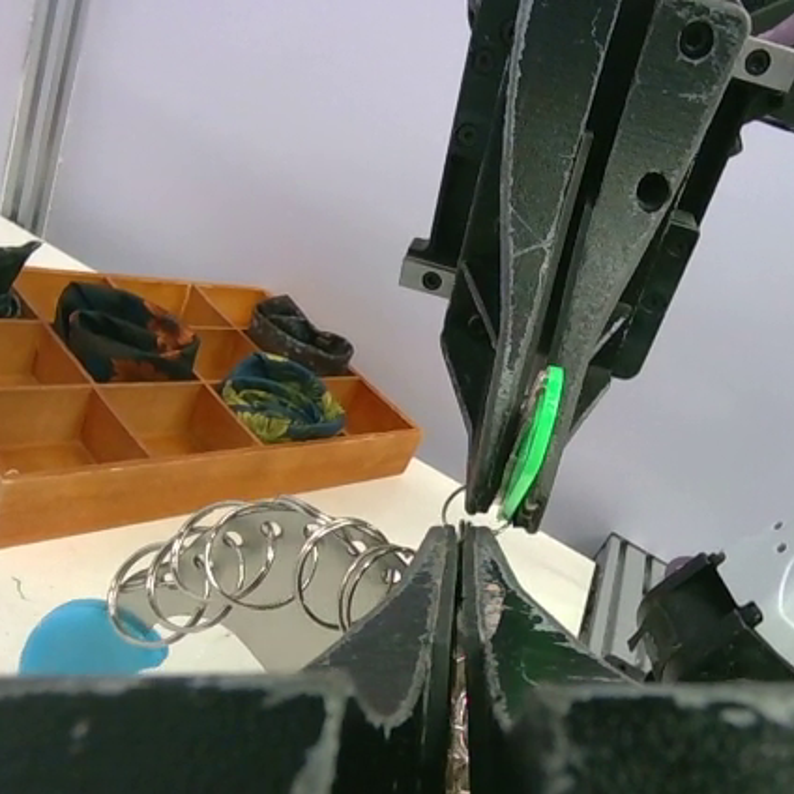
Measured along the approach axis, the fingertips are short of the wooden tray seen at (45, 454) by 0.22 m.
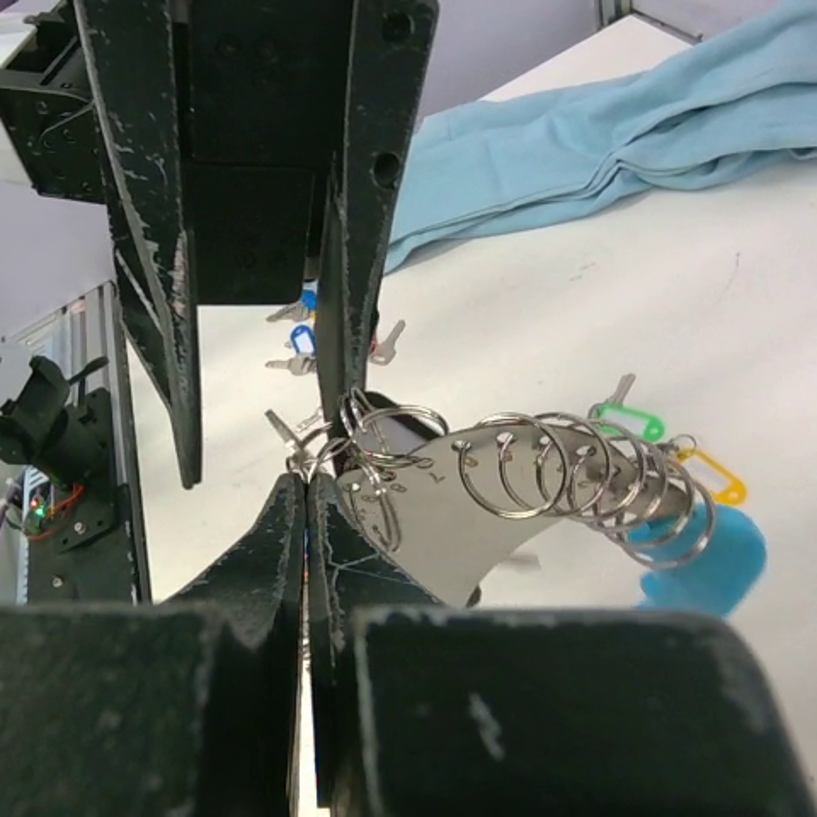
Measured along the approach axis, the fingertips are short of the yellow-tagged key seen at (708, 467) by 0.16 m.
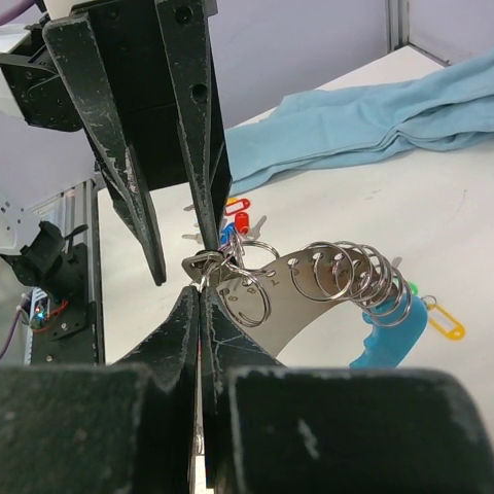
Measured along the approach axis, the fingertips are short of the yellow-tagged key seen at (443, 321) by 0.13 m.
